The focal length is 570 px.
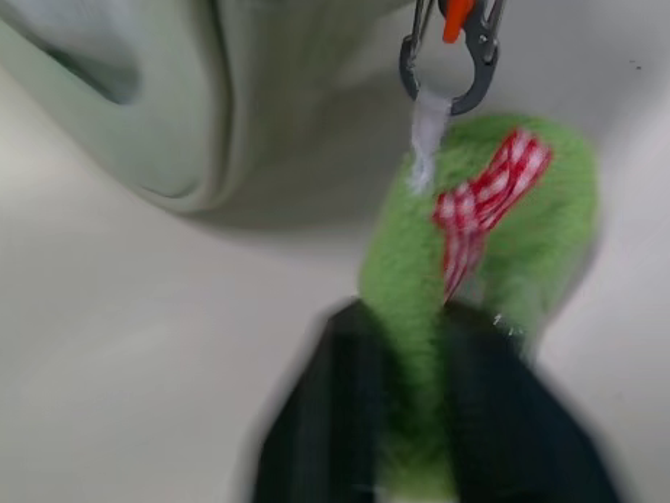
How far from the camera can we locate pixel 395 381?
0.082m

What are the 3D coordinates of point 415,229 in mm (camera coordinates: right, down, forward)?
(13, -3, 89)

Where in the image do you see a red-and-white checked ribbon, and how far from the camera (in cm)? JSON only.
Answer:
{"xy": [485, 203], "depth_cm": 9.1}

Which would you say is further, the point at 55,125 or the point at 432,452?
the point at 55,125

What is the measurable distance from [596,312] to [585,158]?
3.5 centimetres

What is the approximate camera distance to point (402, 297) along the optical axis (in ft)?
0.283

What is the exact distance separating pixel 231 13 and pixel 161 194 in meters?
0.057

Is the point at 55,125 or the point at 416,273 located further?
the point at 55,125

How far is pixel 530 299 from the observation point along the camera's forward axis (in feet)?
0.365

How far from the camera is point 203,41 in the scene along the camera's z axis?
8.5 centimetres

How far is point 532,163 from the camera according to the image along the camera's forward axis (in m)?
0.093

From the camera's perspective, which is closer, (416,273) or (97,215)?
(416,273)

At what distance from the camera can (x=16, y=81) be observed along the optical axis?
5.41 inches

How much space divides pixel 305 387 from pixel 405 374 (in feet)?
0.058

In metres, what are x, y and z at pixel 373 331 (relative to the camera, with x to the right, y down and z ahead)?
(0.005, 0.011, 0.080)

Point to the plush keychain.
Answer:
(474, 290)

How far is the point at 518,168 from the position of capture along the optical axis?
9.3 cm

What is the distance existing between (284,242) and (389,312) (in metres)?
0.047

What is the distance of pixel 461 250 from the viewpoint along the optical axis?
9.0 centimetres
